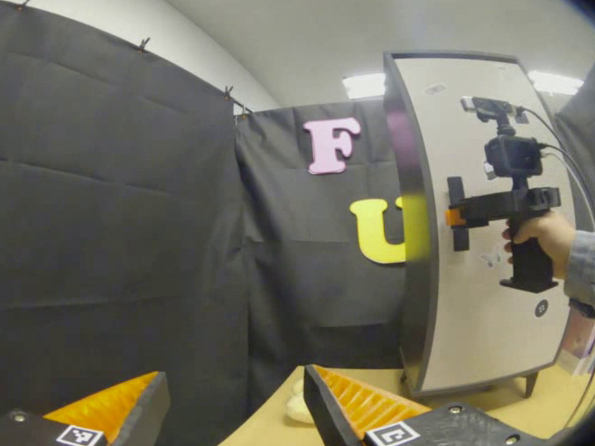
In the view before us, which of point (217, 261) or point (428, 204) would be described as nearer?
point (428, 204)

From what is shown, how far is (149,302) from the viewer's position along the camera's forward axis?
2.538ft

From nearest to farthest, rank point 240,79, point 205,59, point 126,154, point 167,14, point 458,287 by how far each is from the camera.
point 458,287 < point 126,154 < point 167,14 < point 205,59 < point 240,79

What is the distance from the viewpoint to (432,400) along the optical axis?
503 mm

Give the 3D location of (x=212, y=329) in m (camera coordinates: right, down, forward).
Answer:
(-0.309, 0.471, 1.004)

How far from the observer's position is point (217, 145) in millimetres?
1291

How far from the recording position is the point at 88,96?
61.1cm

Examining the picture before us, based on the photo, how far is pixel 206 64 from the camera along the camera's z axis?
5.817ft

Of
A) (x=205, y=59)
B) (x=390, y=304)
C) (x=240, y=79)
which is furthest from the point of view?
(x=240, y=79)

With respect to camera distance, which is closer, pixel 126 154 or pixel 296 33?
pixel 126 154

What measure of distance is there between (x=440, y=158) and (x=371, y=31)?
238.5 cm

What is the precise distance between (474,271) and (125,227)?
0.898 metres

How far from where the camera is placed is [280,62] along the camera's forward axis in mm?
2532

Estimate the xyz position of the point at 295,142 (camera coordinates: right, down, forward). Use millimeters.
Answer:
(3, -461, 1408)

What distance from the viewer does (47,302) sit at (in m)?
0.468

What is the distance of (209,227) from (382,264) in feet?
2.405

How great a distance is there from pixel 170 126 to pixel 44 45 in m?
0.615

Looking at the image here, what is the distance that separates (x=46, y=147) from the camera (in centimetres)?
49.4

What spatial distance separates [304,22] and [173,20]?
43.16 inches

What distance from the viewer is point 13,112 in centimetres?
38.5

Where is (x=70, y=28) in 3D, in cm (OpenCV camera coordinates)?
(-66.2, -72.3, 49.0)

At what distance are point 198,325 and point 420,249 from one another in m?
0.797
